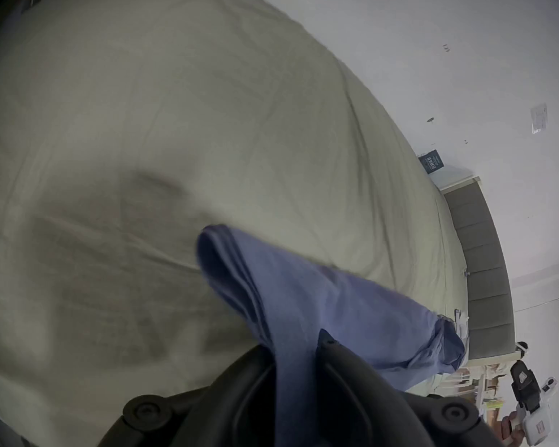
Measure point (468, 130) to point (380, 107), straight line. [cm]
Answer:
My estimate is 65.0 centimeters.
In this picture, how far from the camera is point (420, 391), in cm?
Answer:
Depth: 28.5 centimeters.
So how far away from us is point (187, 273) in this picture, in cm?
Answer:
It's roughly 13.0 centimeters from the lens.
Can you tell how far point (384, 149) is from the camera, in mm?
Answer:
It's about 485 millimeters away.
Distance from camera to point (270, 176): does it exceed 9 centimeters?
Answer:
Yep.
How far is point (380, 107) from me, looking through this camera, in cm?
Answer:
I'd estimate 75.2 centimeters.
